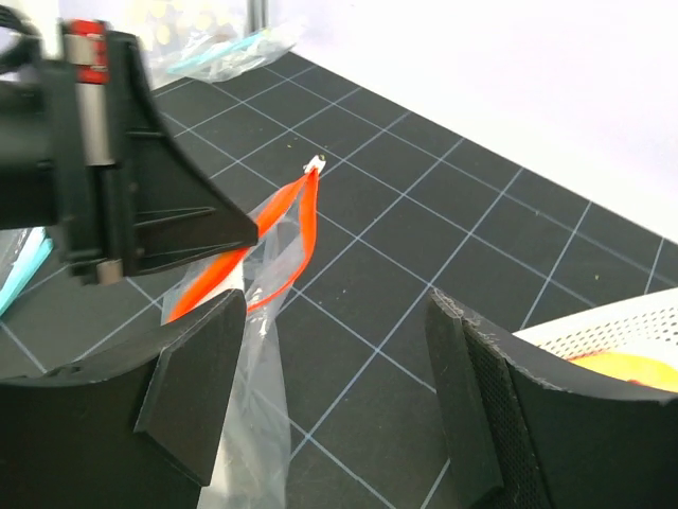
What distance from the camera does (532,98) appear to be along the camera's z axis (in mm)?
596

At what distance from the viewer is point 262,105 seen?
668 millimetres

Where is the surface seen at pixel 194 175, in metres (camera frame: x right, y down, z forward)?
(-0.070, -0.038, 0.199)

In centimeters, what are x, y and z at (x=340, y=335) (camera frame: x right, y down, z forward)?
(0.0, 8.3, 42.4)

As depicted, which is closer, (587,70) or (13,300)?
(13,300)

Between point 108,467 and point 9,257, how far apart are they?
468mm

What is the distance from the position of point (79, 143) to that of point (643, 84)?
24.37 inches

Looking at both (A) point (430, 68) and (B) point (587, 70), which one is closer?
(B) point (587, 70)

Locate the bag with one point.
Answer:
[252,425]

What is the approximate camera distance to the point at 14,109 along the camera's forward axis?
14.1 centimetres

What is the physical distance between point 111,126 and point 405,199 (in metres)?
0.447

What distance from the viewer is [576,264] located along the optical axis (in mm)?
524

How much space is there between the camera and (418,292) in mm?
469

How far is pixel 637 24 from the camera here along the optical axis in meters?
0.484

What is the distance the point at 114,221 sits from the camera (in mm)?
162

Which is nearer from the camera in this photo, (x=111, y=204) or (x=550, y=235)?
(x=111, y=204)

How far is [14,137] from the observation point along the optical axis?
0.139 metres
